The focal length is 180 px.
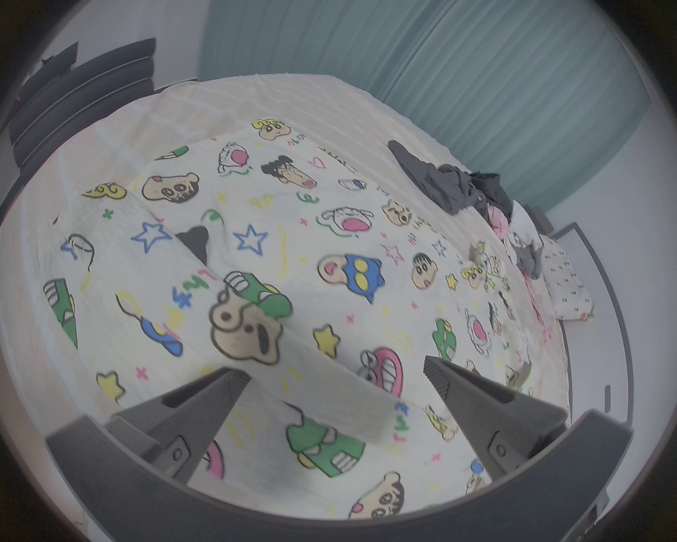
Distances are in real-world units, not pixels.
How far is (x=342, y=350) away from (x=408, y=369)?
2.48 inches

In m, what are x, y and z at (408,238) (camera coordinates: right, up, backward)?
(0.085, 0.039, -0.209)

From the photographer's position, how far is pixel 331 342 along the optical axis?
0.384ft

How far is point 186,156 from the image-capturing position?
0.130m

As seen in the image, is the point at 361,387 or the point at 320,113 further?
the point at 320,113

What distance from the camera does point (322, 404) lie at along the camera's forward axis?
3.29 inches

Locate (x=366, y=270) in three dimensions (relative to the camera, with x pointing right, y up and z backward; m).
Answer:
(0.025, 0.000, -0.157)

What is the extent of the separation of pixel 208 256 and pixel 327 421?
0.120m

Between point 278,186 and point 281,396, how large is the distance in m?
0.171

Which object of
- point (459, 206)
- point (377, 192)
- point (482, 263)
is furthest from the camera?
point (459, 206)

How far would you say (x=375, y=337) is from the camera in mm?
136

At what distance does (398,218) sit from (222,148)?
223mm

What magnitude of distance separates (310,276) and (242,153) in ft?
0.523

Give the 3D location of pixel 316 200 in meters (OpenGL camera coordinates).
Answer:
(-0.022, 0.070, -0.175)

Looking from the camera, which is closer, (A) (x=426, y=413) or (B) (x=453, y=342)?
(A) (x=426, y=413)

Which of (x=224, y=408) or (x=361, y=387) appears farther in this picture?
(x=361, y=387)

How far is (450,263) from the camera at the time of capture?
0.755 feet

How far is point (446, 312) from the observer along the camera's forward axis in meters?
0.185

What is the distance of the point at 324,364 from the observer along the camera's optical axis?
0.093m

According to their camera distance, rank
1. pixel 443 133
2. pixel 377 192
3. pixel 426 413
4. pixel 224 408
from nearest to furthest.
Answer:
pixel 224 408, pixel 426 413, pixel 377 192, pixel 443 133

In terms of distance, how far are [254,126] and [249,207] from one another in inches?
6.09

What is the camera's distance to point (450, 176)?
353 mm

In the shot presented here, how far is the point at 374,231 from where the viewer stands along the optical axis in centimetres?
19.0
